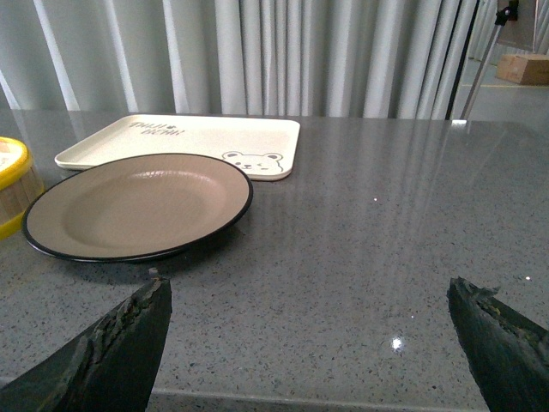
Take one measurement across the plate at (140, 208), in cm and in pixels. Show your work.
Physical size: about 21.6 cm
Edge pixels: (23, 231), (251, 186)
Apparent size = sqrt((251 - 23)^2 + (231 - 186)^2) = 232 px
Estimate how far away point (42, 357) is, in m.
0.245
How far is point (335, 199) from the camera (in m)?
0.451
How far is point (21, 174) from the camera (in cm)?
38.6
